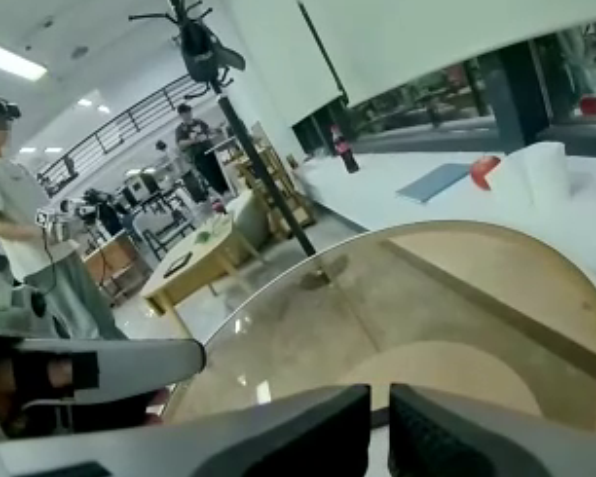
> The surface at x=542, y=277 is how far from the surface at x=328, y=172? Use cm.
163.9 cm
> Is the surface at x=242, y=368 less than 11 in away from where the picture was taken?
no
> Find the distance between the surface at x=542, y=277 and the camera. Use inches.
10.4 in
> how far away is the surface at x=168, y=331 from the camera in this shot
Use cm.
226.2 cm
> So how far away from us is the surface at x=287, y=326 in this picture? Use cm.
60.3 cm
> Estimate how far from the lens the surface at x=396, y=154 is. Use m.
1.284 m
